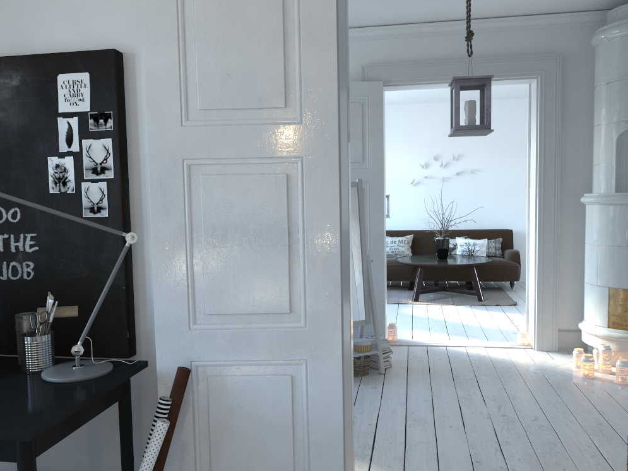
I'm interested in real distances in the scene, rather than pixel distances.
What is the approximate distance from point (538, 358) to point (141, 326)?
3533 mm

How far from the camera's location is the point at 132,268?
218 cm

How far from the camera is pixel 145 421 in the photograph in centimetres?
222

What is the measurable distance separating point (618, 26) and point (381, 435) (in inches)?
133

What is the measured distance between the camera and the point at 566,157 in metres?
4.72

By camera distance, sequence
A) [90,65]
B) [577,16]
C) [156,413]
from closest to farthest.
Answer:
1. [156,413]
2. [90,65]
3. [577,16]

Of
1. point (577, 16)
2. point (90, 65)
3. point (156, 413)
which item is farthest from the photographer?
point (577, 16)

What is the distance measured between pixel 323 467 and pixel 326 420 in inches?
7.0

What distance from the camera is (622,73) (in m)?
4.14

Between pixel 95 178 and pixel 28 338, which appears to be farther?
pixel 95 178

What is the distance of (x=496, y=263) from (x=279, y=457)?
21.0ft

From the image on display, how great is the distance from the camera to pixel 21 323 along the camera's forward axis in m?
2.03

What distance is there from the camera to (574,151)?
470cm

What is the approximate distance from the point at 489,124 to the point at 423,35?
196cm

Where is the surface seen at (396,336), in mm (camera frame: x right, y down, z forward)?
(766, 939, 5165)

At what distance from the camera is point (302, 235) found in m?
1.97

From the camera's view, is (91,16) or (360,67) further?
(360,67)

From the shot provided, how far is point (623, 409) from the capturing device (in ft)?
11.3

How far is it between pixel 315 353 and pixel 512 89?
22.7 ft

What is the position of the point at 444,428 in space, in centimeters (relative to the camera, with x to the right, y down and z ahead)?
(76, 112, 324)

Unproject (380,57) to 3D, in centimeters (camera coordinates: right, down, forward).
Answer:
(59, -156, 493)

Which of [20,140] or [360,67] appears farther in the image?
[360,67]

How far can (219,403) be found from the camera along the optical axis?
201 cm
